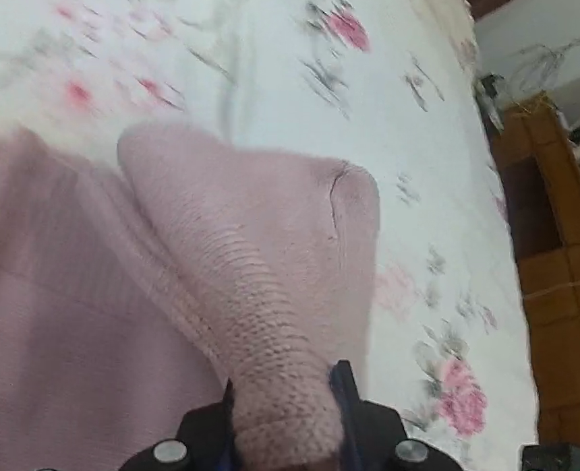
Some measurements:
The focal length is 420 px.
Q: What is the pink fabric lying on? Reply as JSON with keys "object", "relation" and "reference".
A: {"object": "pink fabric", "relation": "on", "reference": "white floral cloth"}
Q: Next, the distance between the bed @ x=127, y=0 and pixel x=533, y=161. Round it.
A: Close to 83 in.
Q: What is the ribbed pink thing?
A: It looks like a knitted garment, with part of it held in the gripper.
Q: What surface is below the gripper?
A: A white floral-patterned cloth
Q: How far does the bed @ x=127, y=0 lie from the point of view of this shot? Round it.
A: Roughly 12 in.
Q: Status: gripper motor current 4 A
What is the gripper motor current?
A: The gripper motor current is 4 A.
